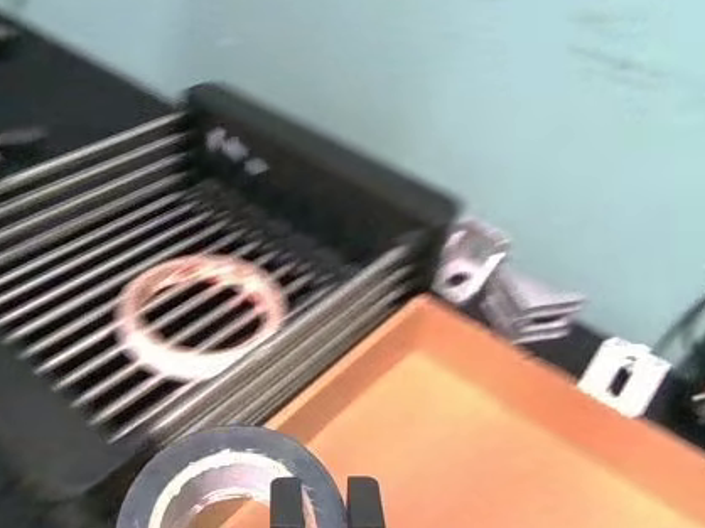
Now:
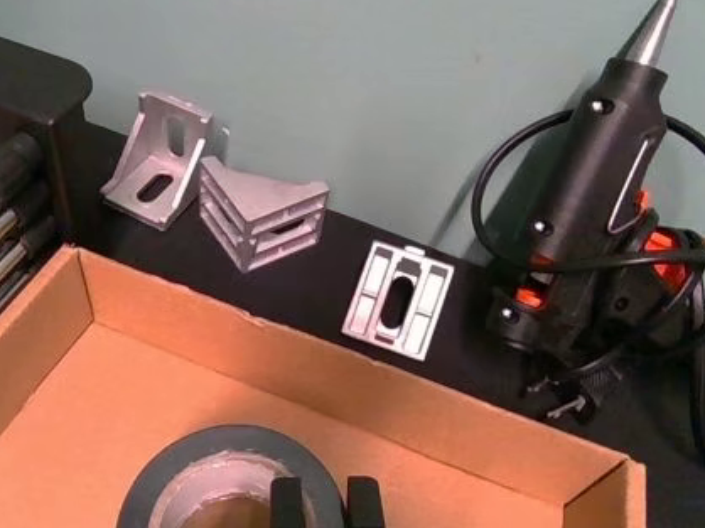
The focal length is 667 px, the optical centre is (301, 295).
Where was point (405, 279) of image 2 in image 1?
[625, 368]
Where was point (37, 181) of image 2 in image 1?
[418, 257]
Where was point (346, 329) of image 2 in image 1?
[579, 392]
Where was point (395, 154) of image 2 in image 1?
[631, 287]
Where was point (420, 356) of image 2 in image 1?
[632, 416]
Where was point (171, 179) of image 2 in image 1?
[467, 277]
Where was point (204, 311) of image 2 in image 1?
[496, 352]
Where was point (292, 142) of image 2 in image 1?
[555, 267]
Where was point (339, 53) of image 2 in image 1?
[604, 215]
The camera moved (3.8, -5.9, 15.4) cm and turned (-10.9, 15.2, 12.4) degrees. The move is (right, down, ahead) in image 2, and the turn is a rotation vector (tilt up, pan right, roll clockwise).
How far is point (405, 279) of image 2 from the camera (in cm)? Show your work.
Same point in image 1: (625, 368)
Lens distortion: small
Corrected for the turn = (625, 368) rotated by (10.9, -15.2, -12.4) degrees = (423, 193)
Disparity in y = 193 - 279 = -86 px
Pixels from centre = 193 - 295 = -102 px
Depth = (focal length · move down - pixels from centre · move ahead) / disparity = (667 · (-5.9) - (-102) · 15.4) / (-86) = (-3935.3 - (-1570.8)) / (-86) = -2364.5 / (-86) = 27.5 cm
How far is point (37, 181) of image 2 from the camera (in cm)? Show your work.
Same point in image 1: (418, 257)
Lens distortion: small
Corrected for the turn = (418, 257) rotated by (10.9, -15.2, -12.4) degrees = (216, 122)
Disparity in x = 216 - 37 = 179 px
Pixels from centre = 216 - 301 = -85 px
Depth = (focal length · move right - pixels from centre · move ahead) / disparity = (667 · 3.8 - (-85) · 15.4) / 179 = (2534.6 - (-1309)) / 179 = 3843.6 / 179 = 21.5 cm
